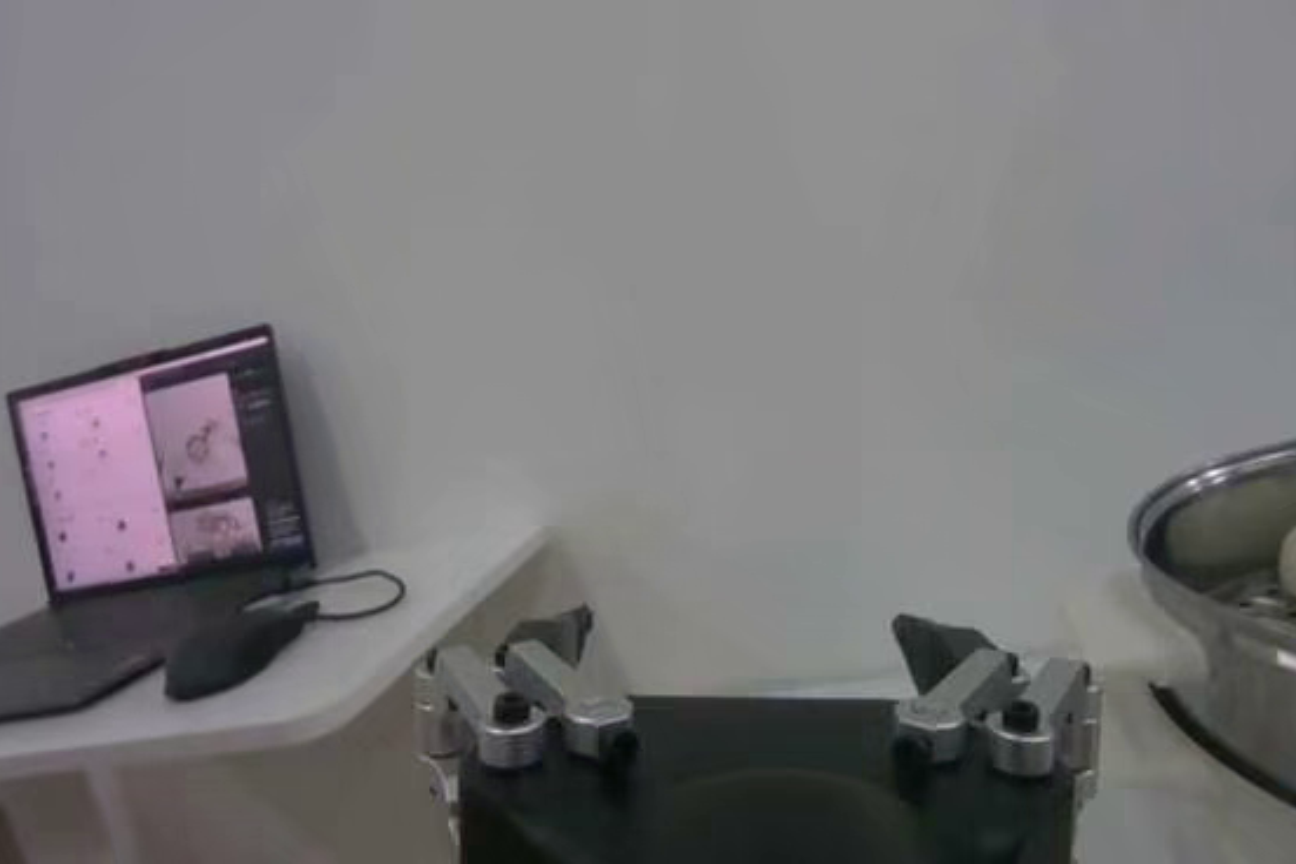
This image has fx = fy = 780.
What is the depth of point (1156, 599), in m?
0.360
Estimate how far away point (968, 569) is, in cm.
71.3
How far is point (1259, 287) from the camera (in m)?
0.628
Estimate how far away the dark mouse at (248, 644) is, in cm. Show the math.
Real size ≈ 11.3 cm
Opposite edges: (167, 679), (316, 616)
Size in the image = sqrt((316 - 167)^2 + (679 - 616)^2) = 162 px
Distance from the camera = focal length * real size / size in the image = 780 * 11.3 / 162 = 54.4 cm
